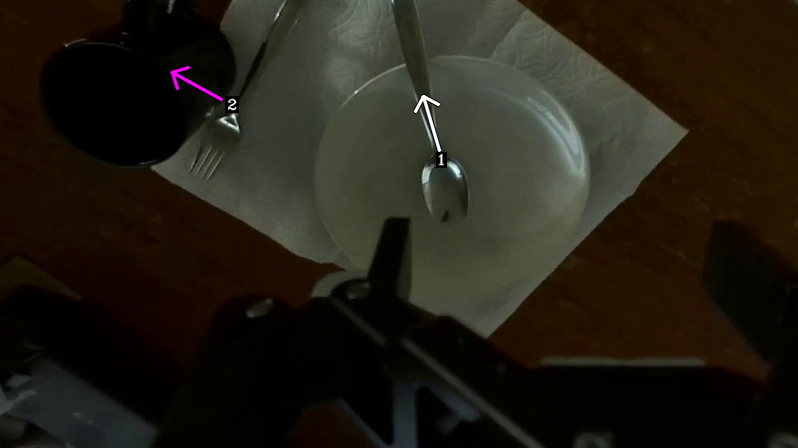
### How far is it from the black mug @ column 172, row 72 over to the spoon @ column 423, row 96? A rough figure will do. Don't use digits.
six inches

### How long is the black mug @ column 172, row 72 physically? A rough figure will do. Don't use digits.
five inches

